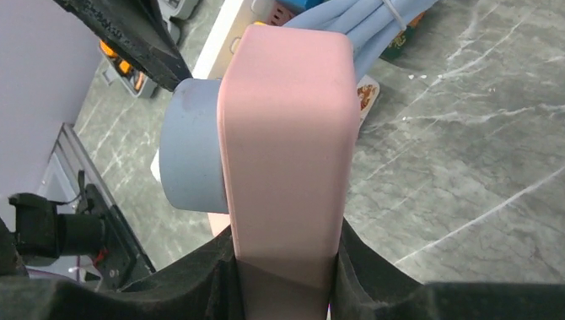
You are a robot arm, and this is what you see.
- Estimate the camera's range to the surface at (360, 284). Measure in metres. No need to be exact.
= 0.07
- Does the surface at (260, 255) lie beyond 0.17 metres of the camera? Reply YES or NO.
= NO
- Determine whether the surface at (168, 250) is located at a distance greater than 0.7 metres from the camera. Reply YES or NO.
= NO
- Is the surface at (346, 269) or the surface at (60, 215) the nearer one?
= surface at (346, 269)
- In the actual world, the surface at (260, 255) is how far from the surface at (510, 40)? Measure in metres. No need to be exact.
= 0.26
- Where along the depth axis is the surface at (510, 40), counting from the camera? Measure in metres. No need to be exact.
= 0.26
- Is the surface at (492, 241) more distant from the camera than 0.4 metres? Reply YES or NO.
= NO
